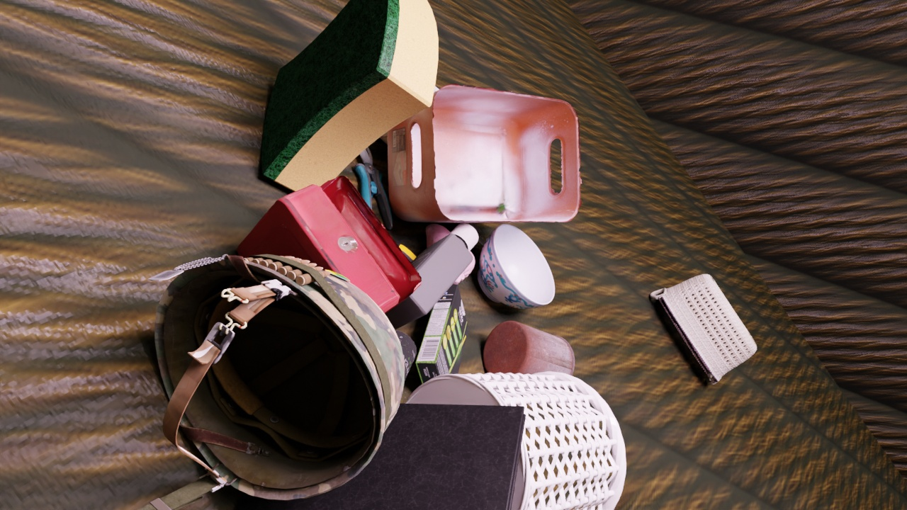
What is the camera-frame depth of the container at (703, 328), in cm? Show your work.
Edges: (677, 283), (736, 367)
Physical size across the view ≈ 24.1 cm
Size in pixels = √((736 - 677)² + (367 - 283)²) = 103 px
Focal length ≈ 650 px
Distance from the camera = focal length · physical size / size in pixels = 650 · 24.1 / 103 = 152.1 cm
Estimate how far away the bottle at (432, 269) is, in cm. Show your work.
Edges: (388, 317), (478, 233)
Physical size across the view ≈ 15.9 cm
Size in pixels = √((478 - 388)² + (317 - 233)²) = 123 px
Distance from the camera = focal length · physical size / size in pixels = 650 · 15.9 / 123 = 84.0 cm
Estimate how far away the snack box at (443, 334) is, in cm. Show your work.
Edges: (456, 285), (434, 377)
Physical size across the view ≈ 12.2 cm
Size in pixels = √((456 - 434)² + (377 - 285)²) = 95 px
Distance from the camera = focal length · physical size / size in pixels = 650 · 12.2 / 95 = 83.5 cm
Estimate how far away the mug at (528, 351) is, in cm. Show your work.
Edges: (482, 351), (574, 353)
Physical size across the view ≈ 13.5 cm
Size in pixels = √((574 - 482)² + (353 - 351)²) = 92 px
Distance from the camera = focal length · physical size / size in pixels = 650 · 13.5 / 92 = 95.4 cm
